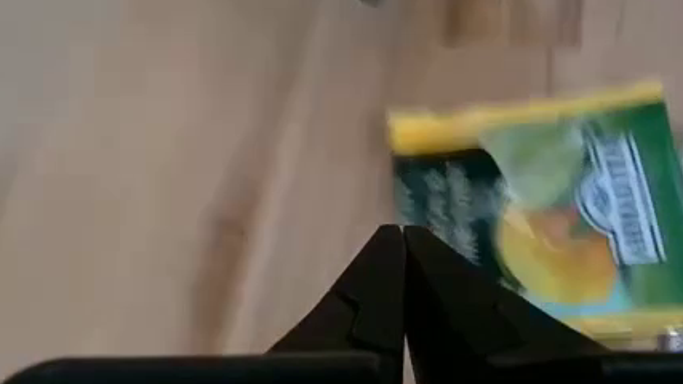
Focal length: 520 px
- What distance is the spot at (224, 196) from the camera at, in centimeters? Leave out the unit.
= 17.0
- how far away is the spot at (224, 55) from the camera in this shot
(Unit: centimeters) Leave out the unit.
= 18.9
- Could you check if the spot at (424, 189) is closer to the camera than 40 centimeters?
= yes
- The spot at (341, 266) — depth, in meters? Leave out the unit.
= 0.152
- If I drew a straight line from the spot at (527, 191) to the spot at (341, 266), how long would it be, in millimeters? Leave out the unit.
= 57
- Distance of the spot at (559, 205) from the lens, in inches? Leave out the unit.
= 5.5
